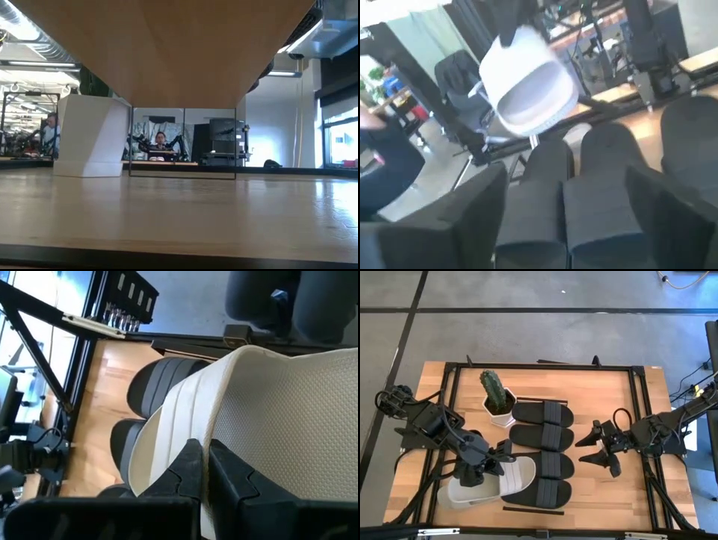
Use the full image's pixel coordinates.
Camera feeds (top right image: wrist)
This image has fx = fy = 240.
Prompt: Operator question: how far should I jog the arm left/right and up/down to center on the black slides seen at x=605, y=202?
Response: right 4.0 centimetres, down 6.9 centimetres

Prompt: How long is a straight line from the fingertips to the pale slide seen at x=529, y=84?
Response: around 21.2 centimetres

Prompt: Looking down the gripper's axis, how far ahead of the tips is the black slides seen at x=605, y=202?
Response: around 7.4 centimetres

